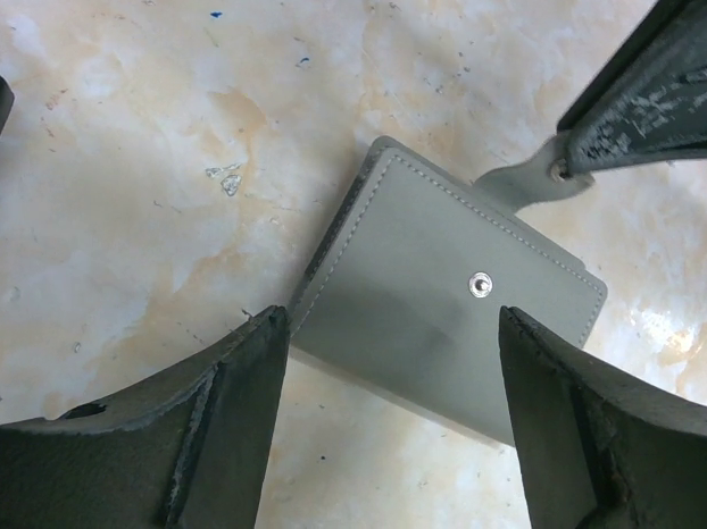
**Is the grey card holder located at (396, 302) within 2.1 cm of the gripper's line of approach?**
Yes

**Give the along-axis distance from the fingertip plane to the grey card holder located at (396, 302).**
Looks like 1.3 cm.

